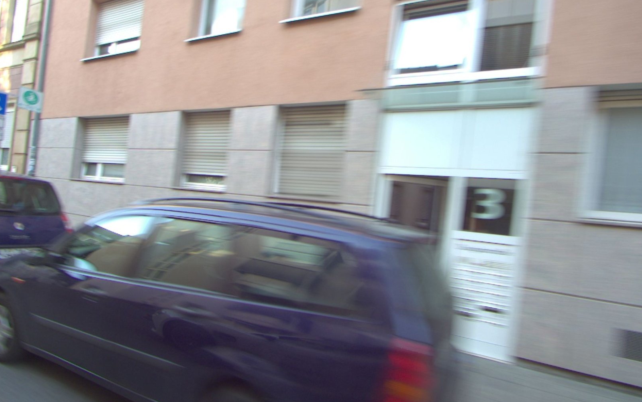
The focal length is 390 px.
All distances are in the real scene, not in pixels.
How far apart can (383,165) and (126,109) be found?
5.86 meters

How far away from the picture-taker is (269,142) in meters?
6.39

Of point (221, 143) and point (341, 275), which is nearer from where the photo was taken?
point (341, 275)

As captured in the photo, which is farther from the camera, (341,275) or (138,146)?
(138,146)

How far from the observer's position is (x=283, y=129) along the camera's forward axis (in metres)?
6.55

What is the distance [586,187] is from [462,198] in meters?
1.30

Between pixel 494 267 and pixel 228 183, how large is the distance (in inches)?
168

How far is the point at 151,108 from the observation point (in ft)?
25.7

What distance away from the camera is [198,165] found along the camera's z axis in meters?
7.41

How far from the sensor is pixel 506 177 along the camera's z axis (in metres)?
4.87

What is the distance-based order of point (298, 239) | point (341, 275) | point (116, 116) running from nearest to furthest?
point (298, 239) → point (341, 275) → point (116, 116)

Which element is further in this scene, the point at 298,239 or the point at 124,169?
the point at 124,169

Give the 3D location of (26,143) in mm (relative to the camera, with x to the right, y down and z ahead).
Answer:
(-7793, -1478, 10041)

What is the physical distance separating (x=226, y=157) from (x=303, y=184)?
1.69 m

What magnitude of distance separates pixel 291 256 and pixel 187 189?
5.89 metres

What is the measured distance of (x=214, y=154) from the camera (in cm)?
727

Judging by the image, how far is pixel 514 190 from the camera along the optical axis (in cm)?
625

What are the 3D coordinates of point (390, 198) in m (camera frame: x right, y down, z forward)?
(0.97, -0.03, 5.62)

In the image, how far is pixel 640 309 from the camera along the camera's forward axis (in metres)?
4.12

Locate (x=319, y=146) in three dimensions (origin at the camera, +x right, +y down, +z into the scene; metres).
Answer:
(-0.03, -0.82, 6.21)

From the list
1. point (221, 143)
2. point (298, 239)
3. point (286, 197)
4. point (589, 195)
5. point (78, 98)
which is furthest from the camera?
point (78, 98)

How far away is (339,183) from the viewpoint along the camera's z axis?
5895 millimetres

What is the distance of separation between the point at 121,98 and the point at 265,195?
444 cm
